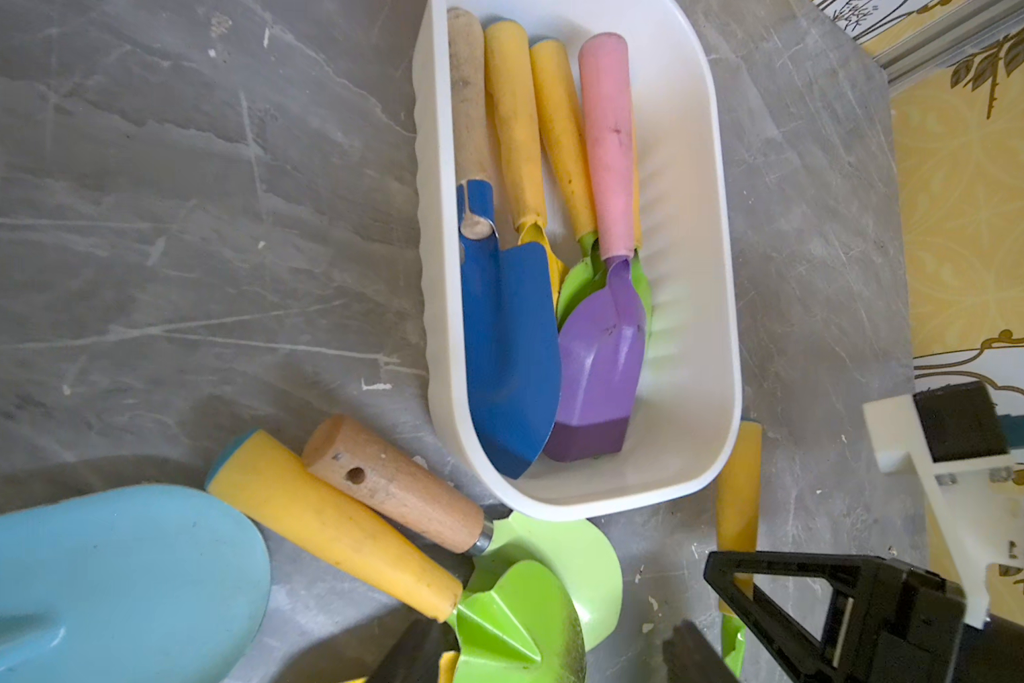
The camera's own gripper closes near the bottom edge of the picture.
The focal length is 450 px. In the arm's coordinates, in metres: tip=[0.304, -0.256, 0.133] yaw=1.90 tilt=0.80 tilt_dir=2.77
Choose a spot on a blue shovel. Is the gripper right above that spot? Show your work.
Blue shovel: pixel (81, 611)
Where the gripper would land: (406, 553)
Offset right in the image ≈ -0.097 m
Offset up in the image ≈ -0.010 m
Image right, in the arm's axes = (cos(yaw), sin(yaw)) = (cos(1.90), sin(1.90)) = (-0.323, 0.946)
Image up, in the arm's axes = (-sin(yaw), cos(yaw)) = (-0.946, -0.323)
Move = offset right × image right + offset up × image up = -0.097 × (-0.323, 0.946) + (-0.010) × (-0.946, -0.323) = (0.041, -0.089) m
New position = tip + move = (0.304, -0.256) + (0.041, -0.089) = (0.345, -0.345) m
Distance to move = √(0.041² + (-0.089)²) = 0.098 m
Lined up (within 0.02 m)? 0.098 ≥ 0.02, so no
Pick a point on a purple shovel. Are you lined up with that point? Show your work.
Purple shovel: pixel (601, 337)
Where the gripper would land: (406, 553)
Offset right in the image ≈ 0.089 m
Offset up in the image ≈ 0.089 m
Image right, in the arm's axes = (cos(yaw), sin(yaw)) = (cos(1.90), sin(1.90)) = (-0.323, 0.946)
Image up, in the arm's axes = (-sin(yaw), cos(yaw)) = (-0.946, -0.323)
Move = offset right × image right + offset up × image up = 0.089 × (-0.323, 0.946) + 0.089 × (-0.946, -0.323) = (-0.113, 0.055) m
New position = tip + move = (0.304, -0.256) + (-0.113, 0.055) = (0.191, -0.201) m
Distance to move = √((-0.113)² + 0.055²) = 0.126 m
Lined up (within 0.02 m)? 0.126 ≥ 0.02, so no
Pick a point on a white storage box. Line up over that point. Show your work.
White storage box: pixel (681, 434)
Where the gripper would land: (406, 553)
Offset right in the image ≈ 0.150 m
Offset up in the image ≈ 0.045 m
Image right, in the arm's axes = (cos(yaw), sin(yaw)) = (cos(1.90), sin(1.90)) = (-0.323, 0.946)
Image up, in the arm's axes = (-sin(yaw), cos(yaw)) = (-0.946, -0.323)
Move = offset right × image right + offset up × image up = 0.150 × (-0.323, 0.946) + 0.045 × (-0.946, -0.323) = (-0.091, 0.127) m
New position = tip + move = (0.304, -0.256) + (-0.091, 0.127) = (0.213, -0.129) m
Distance to move = √((-0.091)² + 0.127²) = 0.156 m
Lined up to begin with (within 0.02 m)? 0.156 ≥ 0.02, so no
